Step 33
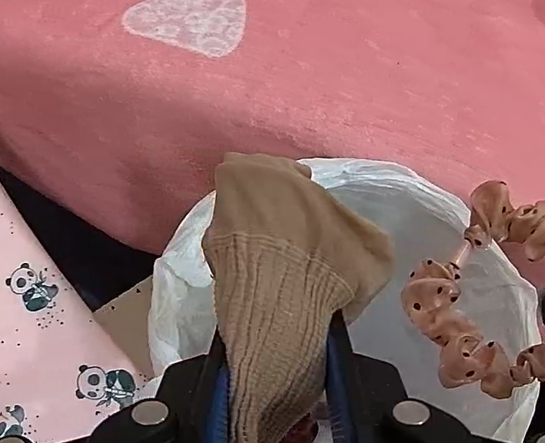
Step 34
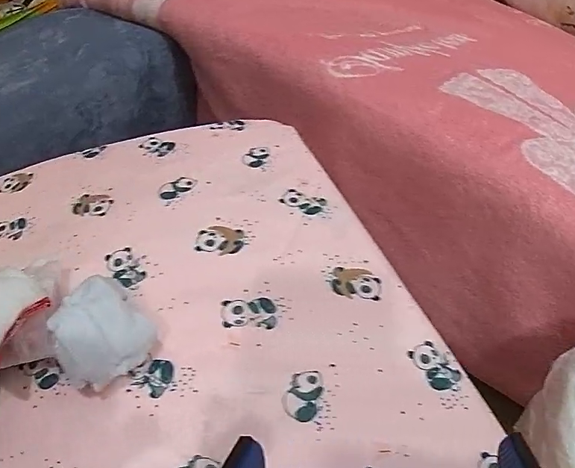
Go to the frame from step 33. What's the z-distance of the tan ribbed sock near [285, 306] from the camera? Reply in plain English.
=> The depth is 10.0 cm.
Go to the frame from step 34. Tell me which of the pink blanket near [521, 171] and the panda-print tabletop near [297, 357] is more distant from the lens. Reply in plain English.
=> I think the pink blanket.
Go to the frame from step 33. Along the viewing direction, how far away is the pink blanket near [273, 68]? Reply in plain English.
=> I'd estimate 35.3 cm.
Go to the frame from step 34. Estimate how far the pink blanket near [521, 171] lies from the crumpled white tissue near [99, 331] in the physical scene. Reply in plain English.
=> approx 34.0 cm
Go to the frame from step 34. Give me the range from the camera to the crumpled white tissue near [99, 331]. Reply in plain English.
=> Looks like 22.7 cm.
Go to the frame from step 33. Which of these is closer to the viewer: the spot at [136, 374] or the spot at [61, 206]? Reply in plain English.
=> The spot at [136, 374] is nearer the lens.
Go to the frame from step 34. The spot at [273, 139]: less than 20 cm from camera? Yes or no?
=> No.
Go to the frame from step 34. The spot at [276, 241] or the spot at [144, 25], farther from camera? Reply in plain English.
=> The spot at [144, 25] lies farther out.
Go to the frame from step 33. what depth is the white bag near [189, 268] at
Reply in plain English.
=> I'd estimate 26.2 cm.
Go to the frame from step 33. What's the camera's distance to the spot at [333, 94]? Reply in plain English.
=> I'd say 34.9 cm.
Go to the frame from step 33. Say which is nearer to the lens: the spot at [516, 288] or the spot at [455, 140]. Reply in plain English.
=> The nearer one is the spot at [516, 288].
